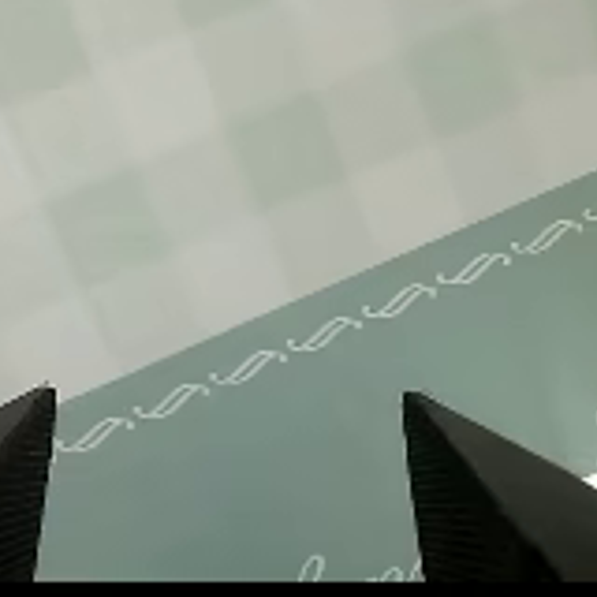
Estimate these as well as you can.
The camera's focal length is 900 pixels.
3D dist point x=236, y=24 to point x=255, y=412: 15.9 centimeters.
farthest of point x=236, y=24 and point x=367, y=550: Point x=367, y=550.
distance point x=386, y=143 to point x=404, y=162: 1.1 centimeters.
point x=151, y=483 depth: 37.5 centimeters.
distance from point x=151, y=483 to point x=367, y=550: 10.2 centimeters.
